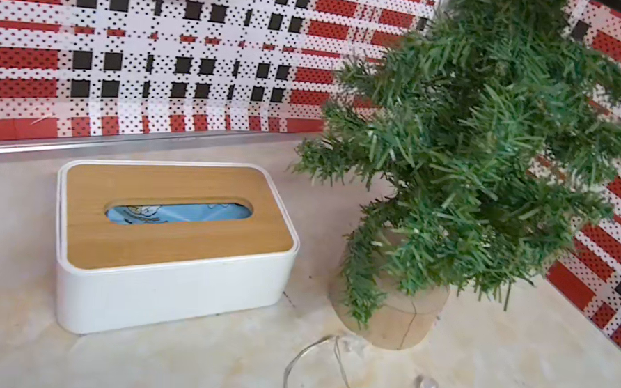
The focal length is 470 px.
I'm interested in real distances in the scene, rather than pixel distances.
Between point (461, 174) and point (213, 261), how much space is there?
20.1cm

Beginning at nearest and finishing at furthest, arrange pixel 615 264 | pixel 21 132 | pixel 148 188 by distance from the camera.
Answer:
pixel 148 188 → pixel 21 132 → pixel 615 264

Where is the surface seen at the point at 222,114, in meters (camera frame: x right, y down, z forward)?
(-0.118, -0.106, 0.670)

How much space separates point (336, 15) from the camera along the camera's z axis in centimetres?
65.7

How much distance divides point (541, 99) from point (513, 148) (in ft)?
0.131

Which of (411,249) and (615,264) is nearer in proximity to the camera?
(411,249)

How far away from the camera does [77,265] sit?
34.0 cm

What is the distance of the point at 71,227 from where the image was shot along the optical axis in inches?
14.33

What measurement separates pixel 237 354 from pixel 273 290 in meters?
0.058

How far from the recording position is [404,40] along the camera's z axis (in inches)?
13.09

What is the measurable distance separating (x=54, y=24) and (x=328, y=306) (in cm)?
38.2

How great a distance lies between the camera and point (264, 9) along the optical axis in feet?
1.970

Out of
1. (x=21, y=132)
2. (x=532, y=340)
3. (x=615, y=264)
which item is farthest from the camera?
(x=615, y=264)

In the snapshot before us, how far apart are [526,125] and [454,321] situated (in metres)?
0.260

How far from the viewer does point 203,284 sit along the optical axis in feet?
1.265

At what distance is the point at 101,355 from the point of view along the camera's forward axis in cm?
36.3

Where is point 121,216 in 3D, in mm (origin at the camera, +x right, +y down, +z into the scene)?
(-145, 15, 390)

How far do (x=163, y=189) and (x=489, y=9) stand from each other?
0.299m

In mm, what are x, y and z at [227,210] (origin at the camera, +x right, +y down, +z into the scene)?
(-70, 13, 428)

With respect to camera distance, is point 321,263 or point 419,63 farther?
point 321,263

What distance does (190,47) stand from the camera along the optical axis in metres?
0.586

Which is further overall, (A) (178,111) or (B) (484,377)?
(A) (178,111)

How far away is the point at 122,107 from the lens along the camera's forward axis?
59.5cm
